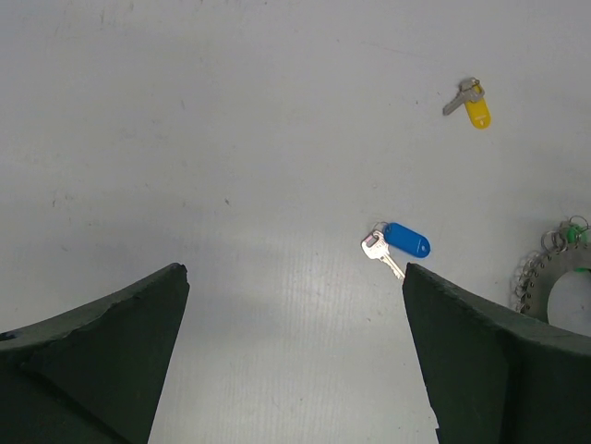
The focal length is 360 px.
Would turning the camera left swing it away from or toward the blue-tagged key @ (399, 236)?
Away from.
If this photo were printed as a transparency, would the blue-tagged key @ (399, 236) appear on the right or left when viewed face-down?
Left.
To move the yellow-tagged key @ (471, 94) toward the middle of the image, do I slide it right or left?
Left.
Would a gripper entering from the right border of the photo reach the yellow-tagged key @ (471, 94) sooner than one entering from the left border?
Yes.
